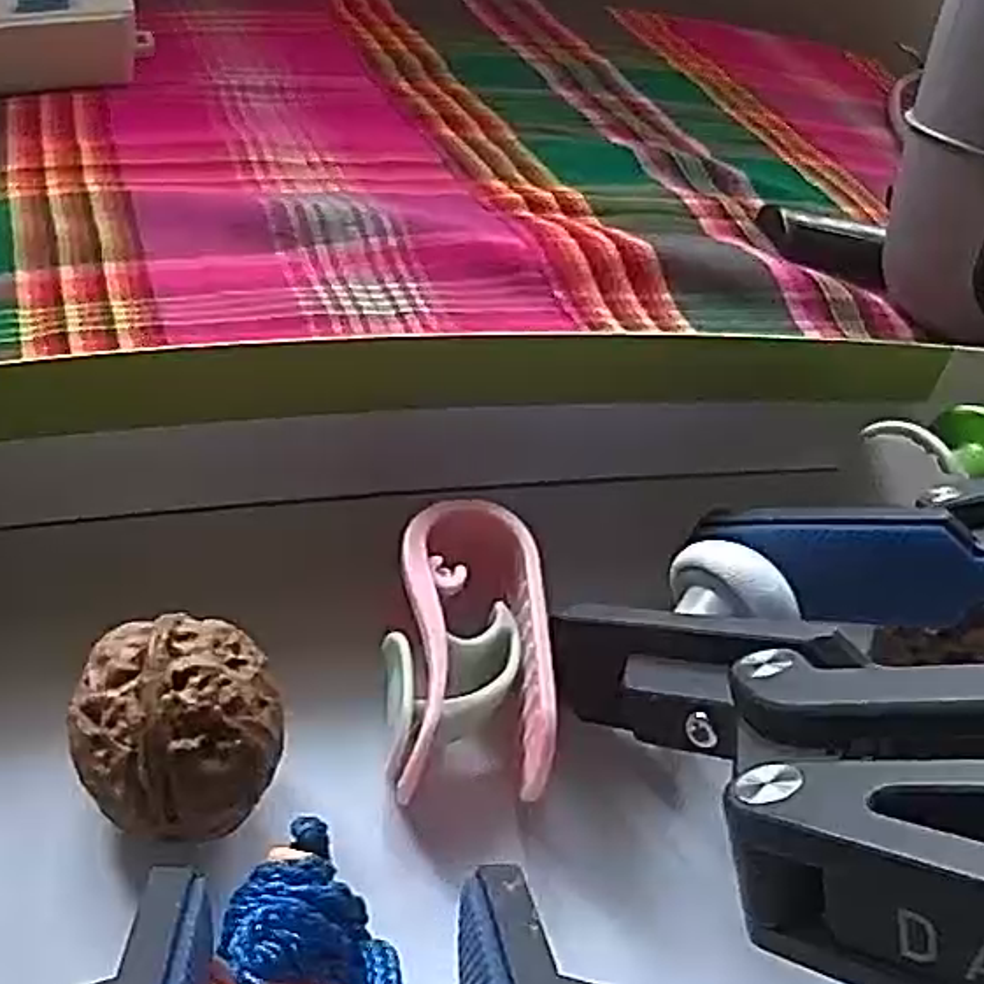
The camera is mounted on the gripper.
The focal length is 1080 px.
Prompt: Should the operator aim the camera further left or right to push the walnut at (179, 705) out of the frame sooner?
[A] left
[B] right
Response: [B] right

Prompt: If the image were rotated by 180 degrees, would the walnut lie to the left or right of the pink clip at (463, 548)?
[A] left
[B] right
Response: [B] right

